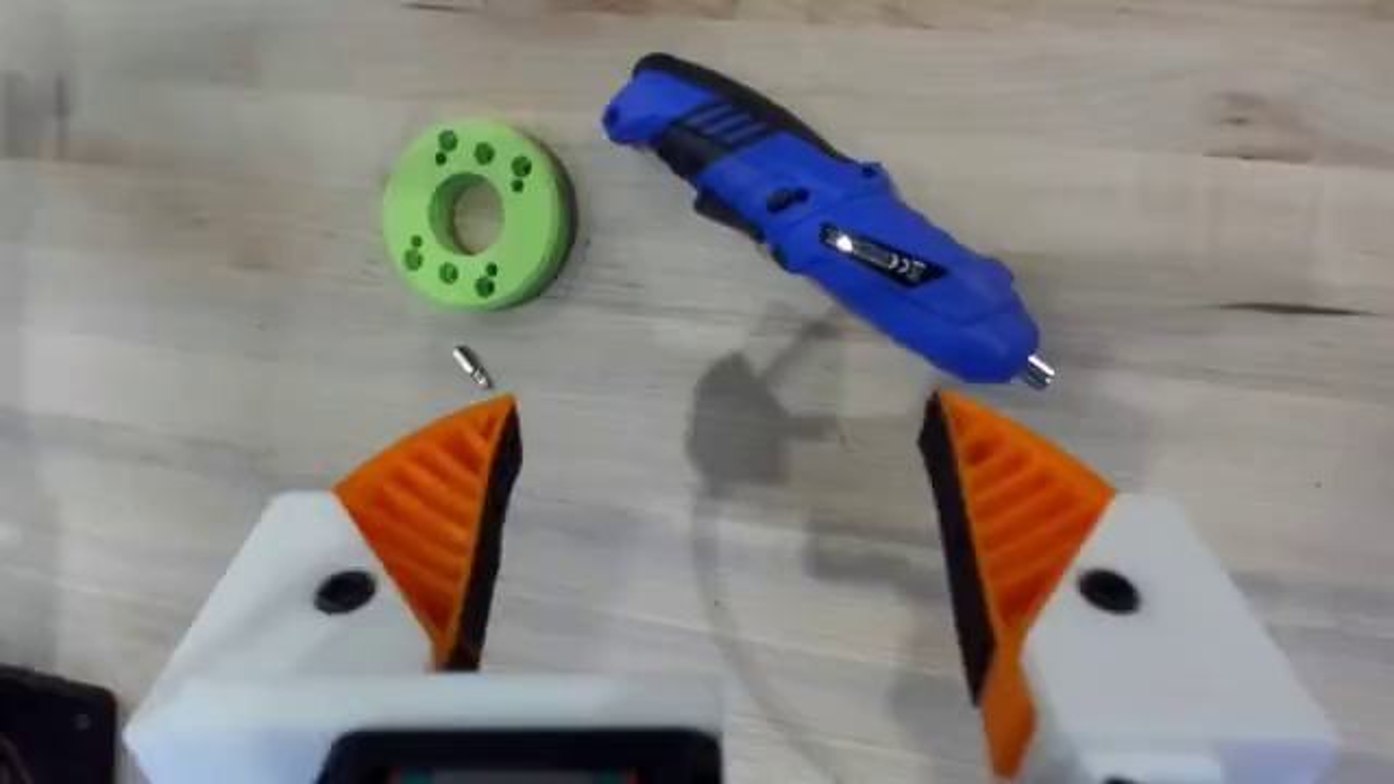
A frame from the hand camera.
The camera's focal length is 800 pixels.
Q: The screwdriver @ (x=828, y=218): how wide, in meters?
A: 0.054
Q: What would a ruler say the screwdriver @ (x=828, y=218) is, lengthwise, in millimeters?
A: 197
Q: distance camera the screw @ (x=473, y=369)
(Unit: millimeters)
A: 391
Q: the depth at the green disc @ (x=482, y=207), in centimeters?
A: 38.5
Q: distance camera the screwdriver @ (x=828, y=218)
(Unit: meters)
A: 0.312
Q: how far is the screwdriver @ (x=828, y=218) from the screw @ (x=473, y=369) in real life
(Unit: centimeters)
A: 18.9
